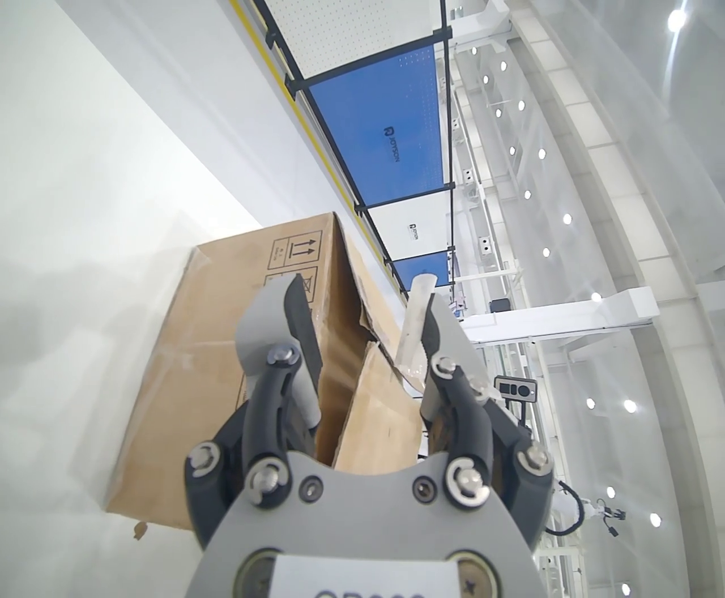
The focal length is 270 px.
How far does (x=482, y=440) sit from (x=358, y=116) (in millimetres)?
2595

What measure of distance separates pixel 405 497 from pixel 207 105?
1518mm

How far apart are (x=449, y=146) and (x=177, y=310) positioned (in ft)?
9.332

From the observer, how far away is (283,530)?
0.056 meters

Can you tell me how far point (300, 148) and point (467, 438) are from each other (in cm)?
228.3

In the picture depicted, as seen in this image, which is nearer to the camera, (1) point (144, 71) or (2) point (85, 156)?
(2) point (85, 156)

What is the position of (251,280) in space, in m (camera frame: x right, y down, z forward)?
(-0.098, -0.016, 0.224)

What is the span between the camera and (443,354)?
9.2 cm

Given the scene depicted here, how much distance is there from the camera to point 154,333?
0.226m

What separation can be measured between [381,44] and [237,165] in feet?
4.417

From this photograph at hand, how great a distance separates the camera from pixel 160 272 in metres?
0.241

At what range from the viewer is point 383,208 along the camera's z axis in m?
3.226

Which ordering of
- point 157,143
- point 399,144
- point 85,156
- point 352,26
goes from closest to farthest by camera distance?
1. point 85,156
2. point 157,143
3. point 352,26
4. point 399,144

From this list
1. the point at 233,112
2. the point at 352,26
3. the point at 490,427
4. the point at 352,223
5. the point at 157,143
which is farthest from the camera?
the point at 352,223

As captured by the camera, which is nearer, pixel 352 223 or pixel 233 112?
pixel 233 112

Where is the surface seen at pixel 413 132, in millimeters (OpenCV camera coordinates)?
(390, -1458, 2335)

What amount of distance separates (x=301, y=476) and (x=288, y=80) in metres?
2.483

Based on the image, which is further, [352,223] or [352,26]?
[352,223]

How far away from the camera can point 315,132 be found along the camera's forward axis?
2.241m

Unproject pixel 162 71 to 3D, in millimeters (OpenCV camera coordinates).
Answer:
(-739, -810, 888)

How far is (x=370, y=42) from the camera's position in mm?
1690

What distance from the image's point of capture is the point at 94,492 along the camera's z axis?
16.6 cm

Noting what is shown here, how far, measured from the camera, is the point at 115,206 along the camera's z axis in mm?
208
